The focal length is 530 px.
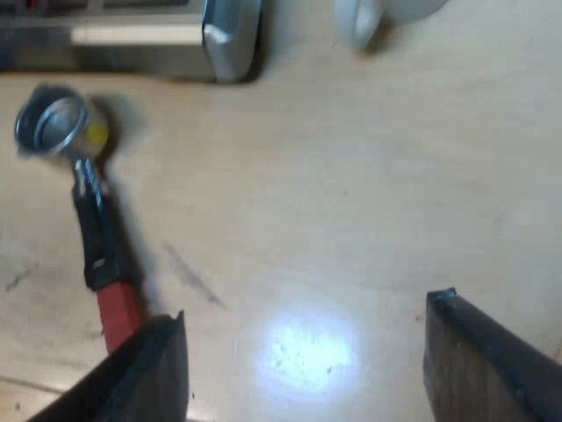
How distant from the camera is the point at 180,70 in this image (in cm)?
39.3

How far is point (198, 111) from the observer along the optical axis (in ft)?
1.328

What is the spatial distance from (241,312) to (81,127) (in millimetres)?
172

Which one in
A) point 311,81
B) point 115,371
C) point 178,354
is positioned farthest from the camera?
point 311,81

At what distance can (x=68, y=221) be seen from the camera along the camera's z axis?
40.5 cm

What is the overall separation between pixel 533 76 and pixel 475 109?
43mm

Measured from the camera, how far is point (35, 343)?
38.7cm

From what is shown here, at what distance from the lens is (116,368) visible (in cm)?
8.8

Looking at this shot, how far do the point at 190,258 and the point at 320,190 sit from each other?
102 millimetres

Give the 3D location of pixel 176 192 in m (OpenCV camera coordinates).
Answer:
(-0.082, -0.021, 0.391)

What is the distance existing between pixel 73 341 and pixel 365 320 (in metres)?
0.206

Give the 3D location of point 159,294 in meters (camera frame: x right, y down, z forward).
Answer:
(-0.090, 0.052, 0.375)

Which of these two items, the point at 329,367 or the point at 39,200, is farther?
the point at 39,200

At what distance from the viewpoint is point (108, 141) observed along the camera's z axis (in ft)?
1.359

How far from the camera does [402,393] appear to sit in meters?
0.325

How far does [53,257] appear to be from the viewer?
400 mm

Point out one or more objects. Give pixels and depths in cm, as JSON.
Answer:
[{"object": "holder", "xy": [54, 124], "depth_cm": 40.6}]

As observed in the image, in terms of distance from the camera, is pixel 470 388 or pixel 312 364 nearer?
pixel 470 388
